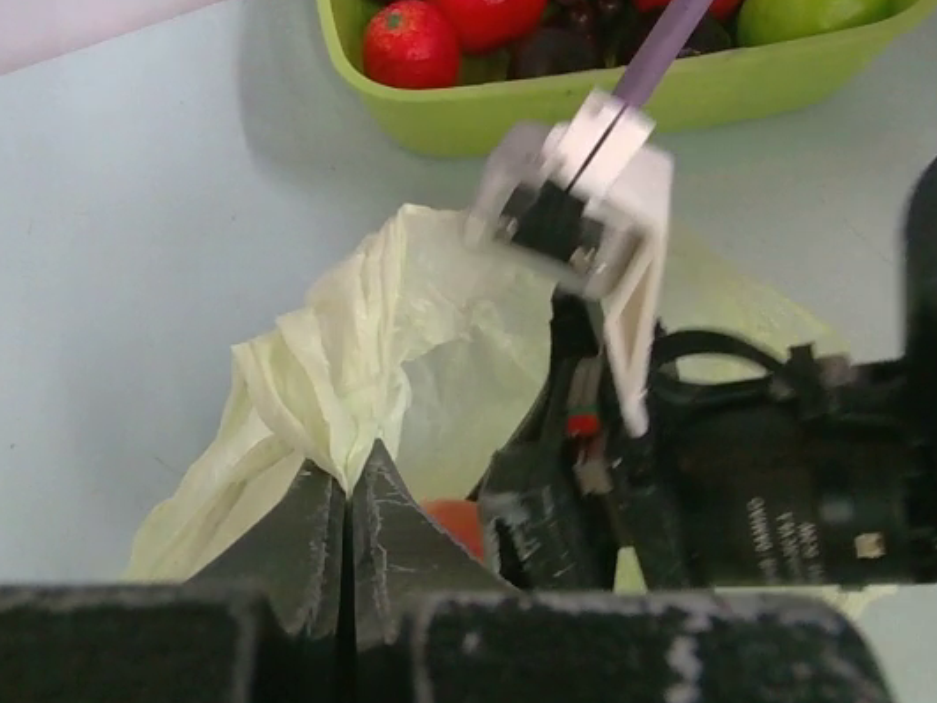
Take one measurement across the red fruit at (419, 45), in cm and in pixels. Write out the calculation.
Physical size ≈ 6.0 cm
Edges: (364, 45), (457, 45)
Size in pixels = 457 − 364 = 93 px
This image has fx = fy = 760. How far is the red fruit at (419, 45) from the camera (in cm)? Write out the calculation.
Depth = focal length × physical size / size in pixels = 760 × 6.0 / 93 = 49.0 cm
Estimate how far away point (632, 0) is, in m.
0.497
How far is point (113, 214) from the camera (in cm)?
52.9
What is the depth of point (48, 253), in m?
0.523
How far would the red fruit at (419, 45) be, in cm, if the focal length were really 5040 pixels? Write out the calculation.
Depth = focal length × physical size / size in pixels = 5040 × 6.0 / 93 = 325.2 cm
